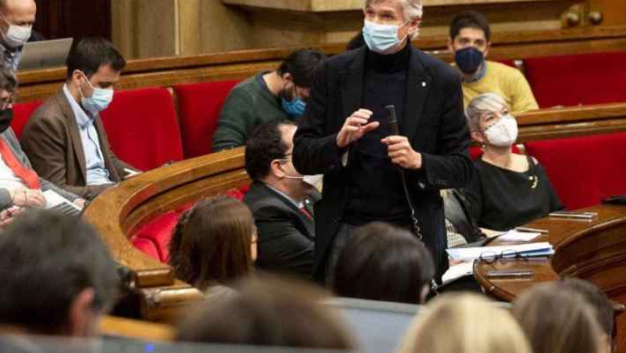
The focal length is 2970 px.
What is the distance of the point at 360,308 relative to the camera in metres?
4.35

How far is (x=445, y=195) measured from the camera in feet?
33.0

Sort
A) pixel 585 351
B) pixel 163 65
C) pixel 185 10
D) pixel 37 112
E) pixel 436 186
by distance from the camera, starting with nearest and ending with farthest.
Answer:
1. pixel 585 351
2. pixel 436 186
3. pixel 37 112
4. pixel 163 65
5. pixel 185 10

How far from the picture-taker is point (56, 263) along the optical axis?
12.6 ft

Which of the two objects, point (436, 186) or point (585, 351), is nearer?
point (585, 351)

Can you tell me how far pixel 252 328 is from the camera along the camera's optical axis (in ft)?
10.2

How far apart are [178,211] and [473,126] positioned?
1.30 m

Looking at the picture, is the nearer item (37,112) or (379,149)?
(379,149)

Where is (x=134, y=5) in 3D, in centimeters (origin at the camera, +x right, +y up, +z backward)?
(-96, 92, -1596)

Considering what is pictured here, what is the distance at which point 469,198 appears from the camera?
10.1 metres

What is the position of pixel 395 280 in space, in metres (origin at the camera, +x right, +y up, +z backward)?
(0.14, -0.18, -5.22)

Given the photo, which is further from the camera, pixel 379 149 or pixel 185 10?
pixel 185 10

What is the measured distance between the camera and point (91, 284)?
3.88m

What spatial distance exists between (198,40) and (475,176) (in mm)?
5242

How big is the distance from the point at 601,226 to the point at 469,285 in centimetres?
98

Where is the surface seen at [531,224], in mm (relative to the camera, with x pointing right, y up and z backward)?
(684, -151, -9285)

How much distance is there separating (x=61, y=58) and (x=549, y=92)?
2820 mm

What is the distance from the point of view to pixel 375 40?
750 centimetres

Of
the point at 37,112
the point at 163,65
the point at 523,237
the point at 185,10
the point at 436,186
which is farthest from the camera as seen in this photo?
the point at 185,10

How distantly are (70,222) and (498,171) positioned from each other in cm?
629

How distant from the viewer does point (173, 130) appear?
12098 millimetres

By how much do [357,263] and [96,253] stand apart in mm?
1350

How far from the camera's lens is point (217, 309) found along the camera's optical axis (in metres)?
3.20
